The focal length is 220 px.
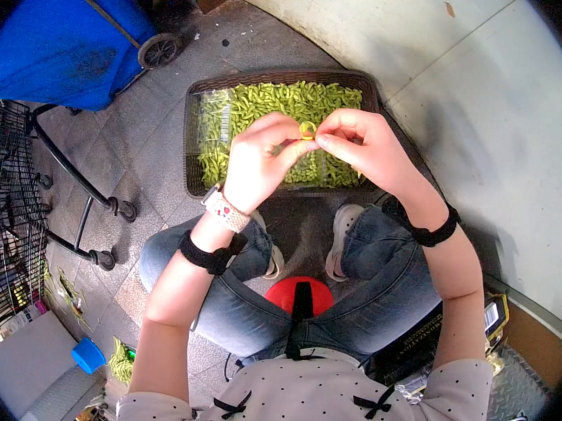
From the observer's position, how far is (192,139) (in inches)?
25.32

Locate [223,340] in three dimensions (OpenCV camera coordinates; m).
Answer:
(-0.109, 0.252, 0.352)

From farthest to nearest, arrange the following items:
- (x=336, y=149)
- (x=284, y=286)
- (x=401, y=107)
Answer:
(x=284, y=286) > (x=401, y=107) > (x=336, y=149)

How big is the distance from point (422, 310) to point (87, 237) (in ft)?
4.765

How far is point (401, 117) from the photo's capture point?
63.9 centimetres

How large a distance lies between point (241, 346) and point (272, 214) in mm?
429

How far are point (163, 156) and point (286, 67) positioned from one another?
22.95 inches

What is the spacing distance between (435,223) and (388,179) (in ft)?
0.271

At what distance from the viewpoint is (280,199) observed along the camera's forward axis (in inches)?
27.18

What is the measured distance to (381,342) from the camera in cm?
35.6

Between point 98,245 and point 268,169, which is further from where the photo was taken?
point 98,245

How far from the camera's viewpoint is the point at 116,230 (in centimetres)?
79.8

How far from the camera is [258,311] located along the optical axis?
1.279 ft

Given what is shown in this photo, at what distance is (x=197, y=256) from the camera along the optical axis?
231 millimetres

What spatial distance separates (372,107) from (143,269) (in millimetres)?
799

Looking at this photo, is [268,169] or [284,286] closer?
[268,169]

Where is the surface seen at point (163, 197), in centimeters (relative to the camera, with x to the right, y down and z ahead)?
(-46.0, -5.5, 75.5)

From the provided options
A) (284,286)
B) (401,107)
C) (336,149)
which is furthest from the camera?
(284,286)

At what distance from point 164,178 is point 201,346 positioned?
0.781 m

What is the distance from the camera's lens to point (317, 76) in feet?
2.061

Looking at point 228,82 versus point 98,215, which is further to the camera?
point 98,215

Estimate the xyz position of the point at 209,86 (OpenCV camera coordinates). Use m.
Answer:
(-0.240, -0.426, 0.623)

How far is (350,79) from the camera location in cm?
62.1
